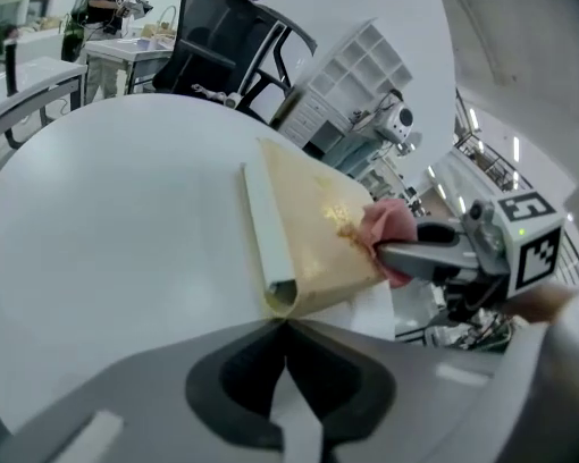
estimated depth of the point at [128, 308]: 7.2 cm
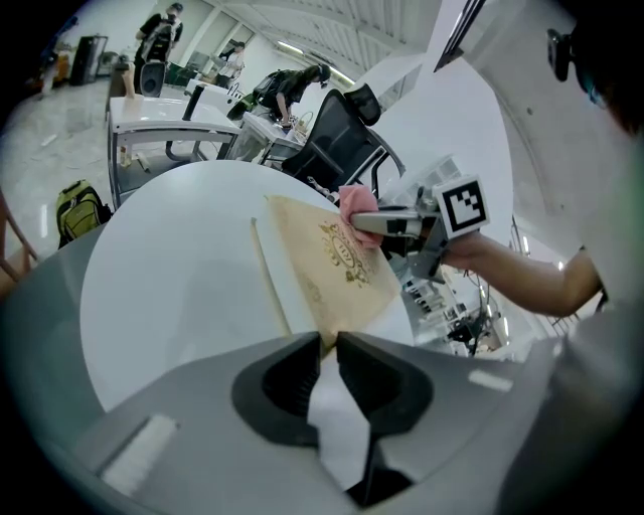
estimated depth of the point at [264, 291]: 13.9 cm
